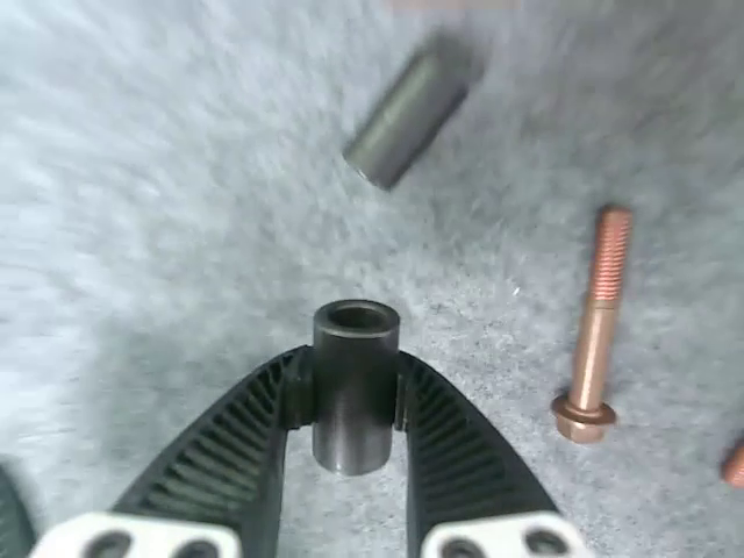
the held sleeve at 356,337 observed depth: 4.3 inches
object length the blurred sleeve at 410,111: 1.8 inches
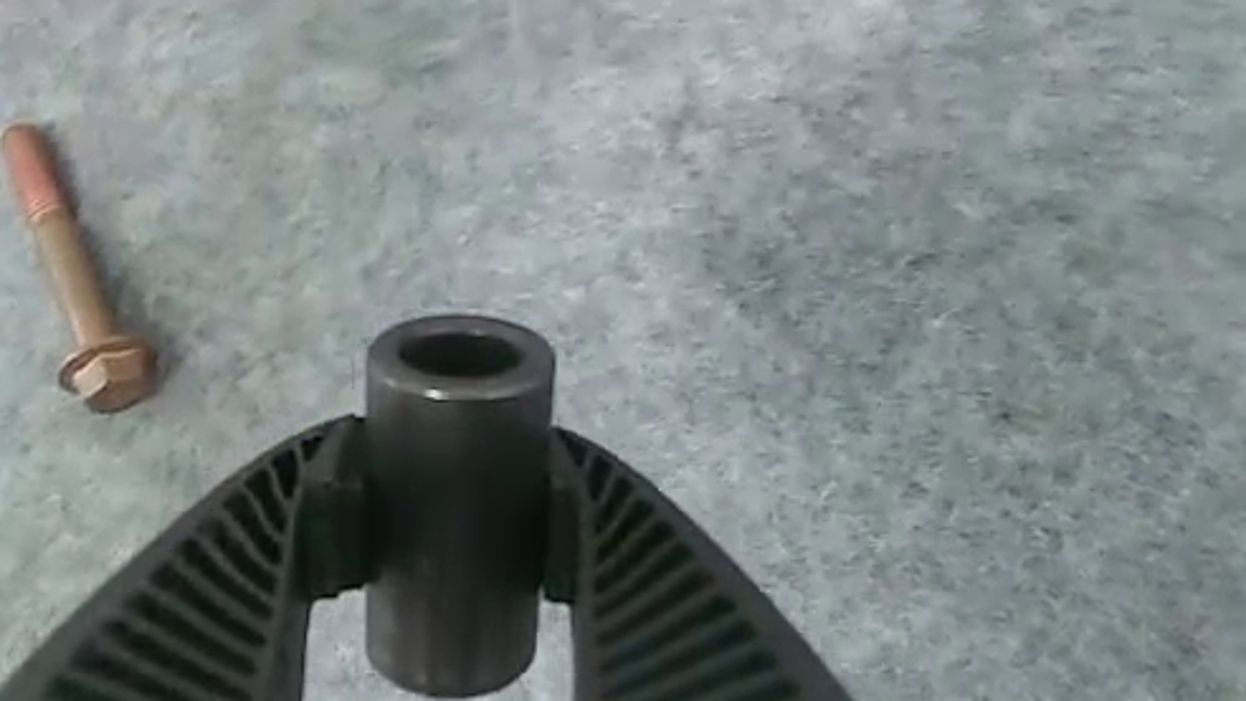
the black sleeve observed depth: 4.1 inches
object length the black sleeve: 1.6 inches
